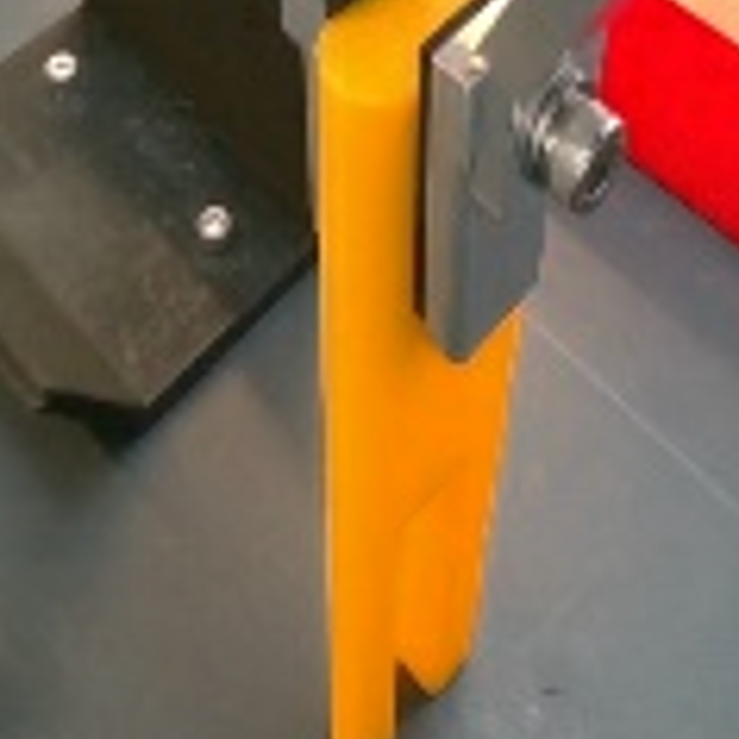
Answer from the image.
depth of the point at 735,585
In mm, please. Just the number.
259
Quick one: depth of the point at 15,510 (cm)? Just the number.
26
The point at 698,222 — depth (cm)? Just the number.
32
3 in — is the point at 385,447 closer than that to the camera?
no
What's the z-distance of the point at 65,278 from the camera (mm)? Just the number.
289
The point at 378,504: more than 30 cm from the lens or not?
no
